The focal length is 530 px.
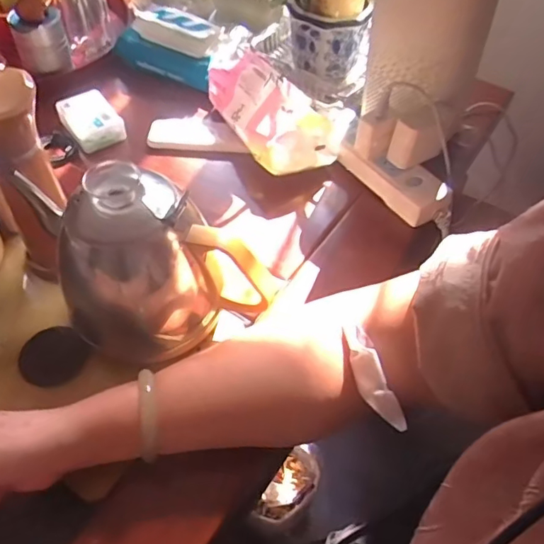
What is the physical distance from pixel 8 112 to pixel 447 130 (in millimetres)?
434

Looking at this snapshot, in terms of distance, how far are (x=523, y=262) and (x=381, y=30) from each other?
0.365 metres

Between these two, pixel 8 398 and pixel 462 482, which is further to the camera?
pixel 8 398

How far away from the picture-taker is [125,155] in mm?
655

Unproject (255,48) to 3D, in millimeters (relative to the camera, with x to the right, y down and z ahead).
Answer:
(-23, -307, 728)

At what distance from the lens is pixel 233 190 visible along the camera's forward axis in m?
0.603

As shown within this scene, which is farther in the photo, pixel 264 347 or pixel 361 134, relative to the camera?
pixel 361 134

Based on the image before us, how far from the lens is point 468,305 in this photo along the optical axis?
319 millimetres

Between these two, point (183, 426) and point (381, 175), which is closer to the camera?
point (183, 426)

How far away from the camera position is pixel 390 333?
366 millimetres

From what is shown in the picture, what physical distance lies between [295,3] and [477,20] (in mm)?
243

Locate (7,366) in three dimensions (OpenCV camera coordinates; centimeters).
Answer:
(-23.0, 8.2, 46.1)

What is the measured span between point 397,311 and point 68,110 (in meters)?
0.486

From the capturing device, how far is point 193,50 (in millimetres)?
726

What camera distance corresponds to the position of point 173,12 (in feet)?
2.409

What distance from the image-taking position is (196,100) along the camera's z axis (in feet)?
2.335

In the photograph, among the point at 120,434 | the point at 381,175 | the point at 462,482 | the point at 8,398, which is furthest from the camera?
the point at 381,175

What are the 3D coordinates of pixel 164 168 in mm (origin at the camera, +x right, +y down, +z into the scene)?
(-126, -122, 621)

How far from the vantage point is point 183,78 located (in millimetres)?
707

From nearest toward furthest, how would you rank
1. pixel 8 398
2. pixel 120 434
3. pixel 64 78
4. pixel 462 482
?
pixel 462 482, pixel 120 434, pixel 8 398, pixel 64 78

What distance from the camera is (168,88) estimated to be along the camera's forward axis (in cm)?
71.6

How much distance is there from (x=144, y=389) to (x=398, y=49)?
425mm

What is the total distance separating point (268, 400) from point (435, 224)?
29.0 cm
